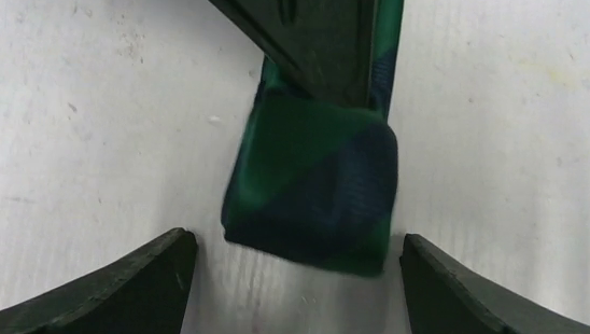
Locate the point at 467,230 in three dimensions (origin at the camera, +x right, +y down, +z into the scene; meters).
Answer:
(0.057, 0.021, 0.151)

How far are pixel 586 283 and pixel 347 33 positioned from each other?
0.111m

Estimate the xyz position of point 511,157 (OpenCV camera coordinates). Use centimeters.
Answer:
(7.4, -0.3, 15.6)

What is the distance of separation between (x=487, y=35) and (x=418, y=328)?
0.107 meters

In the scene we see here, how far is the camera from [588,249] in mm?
147

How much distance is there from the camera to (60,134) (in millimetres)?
164

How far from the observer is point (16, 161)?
6.40 inches

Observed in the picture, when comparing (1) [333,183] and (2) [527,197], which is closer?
(1) [333,183]

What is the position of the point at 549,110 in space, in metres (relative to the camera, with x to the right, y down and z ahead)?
(0.089, -0.020, 0.159)

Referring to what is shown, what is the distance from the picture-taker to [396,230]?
152 mm

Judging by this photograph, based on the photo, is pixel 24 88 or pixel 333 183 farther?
pixel 24 88

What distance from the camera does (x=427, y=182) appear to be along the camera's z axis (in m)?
0.155

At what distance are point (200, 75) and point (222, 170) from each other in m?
0.035

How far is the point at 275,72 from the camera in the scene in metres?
0.138

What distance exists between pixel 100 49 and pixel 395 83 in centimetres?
10.6

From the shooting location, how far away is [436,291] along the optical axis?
4.12 inches

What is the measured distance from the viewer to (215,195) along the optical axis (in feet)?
0.514

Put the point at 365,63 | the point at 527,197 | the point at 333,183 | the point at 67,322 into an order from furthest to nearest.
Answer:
the point at 527,197, the point at 365,63, the point at 333,183, the point at 67,322

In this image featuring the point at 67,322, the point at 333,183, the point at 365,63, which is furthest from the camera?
the point at 365,63

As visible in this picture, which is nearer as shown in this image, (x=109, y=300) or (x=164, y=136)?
(x=109, y=300)

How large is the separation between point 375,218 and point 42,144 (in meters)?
0.122

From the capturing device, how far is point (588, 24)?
6.54 inches

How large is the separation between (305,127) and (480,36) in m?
0.089
